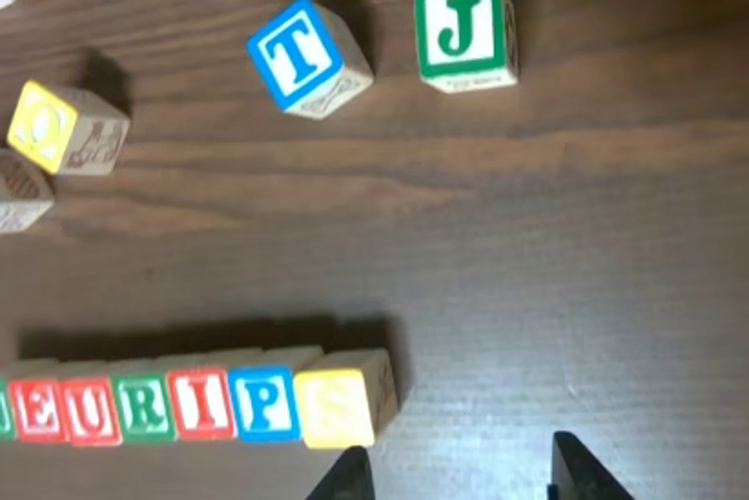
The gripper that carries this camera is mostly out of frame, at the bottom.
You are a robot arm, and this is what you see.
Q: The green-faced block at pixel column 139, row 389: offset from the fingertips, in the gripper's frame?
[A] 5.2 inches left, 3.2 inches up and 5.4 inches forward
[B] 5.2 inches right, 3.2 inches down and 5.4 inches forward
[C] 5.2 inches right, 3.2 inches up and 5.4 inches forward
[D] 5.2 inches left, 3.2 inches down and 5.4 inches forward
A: D
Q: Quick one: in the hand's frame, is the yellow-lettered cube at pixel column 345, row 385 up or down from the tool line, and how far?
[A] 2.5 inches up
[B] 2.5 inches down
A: B
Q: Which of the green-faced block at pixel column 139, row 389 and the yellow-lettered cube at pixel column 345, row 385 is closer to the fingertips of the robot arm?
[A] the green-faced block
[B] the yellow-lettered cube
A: B
